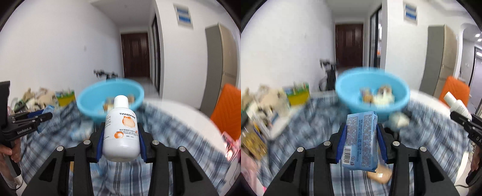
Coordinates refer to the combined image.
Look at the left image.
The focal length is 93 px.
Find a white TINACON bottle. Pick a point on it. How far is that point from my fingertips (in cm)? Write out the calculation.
Where the fingertips would meet: at (120, 126), depth ≈ 12.9 cm
White TINACON bottle: at (121, 132), depth ≈ 8.9 cm
Ahead = object depth - fingertip depth = 8.9 - 12.9 = -4.0 cm
Right of the fingertips ≈ 0.0 cm
Down from the fingertips ≈ -0.5 cm
Total distance = sqrt(ahead^2 + right^2 + down^2) = sqrt((-4.0)^2 + 0.0^2 + (-0.5)^2) = 4.0 cm
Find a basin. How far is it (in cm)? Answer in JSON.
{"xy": [109, 95], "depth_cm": 54.8}
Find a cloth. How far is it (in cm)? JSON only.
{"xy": [173, 123], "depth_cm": 36.4}
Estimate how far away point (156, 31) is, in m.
1.819
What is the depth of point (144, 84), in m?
3.310
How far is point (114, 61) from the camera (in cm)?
283.4
